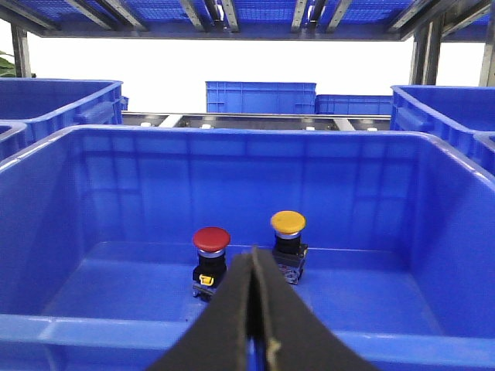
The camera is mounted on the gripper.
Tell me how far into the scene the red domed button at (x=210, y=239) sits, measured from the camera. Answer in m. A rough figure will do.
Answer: 0.39
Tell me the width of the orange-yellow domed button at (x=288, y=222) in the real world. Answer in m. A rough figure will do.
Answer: 0.04
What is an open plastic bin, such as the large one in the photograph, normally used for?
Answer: It is normally used for storing, sorting or carrying items.
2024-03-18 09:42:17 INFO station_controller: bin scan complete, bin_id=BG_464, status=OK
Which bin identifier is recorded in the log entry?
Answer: The recorded bin identifier is BG_464.
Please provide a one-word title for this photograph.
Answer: Bin
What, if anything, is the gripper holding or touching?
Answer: The gripper does not appear to be holding anything.
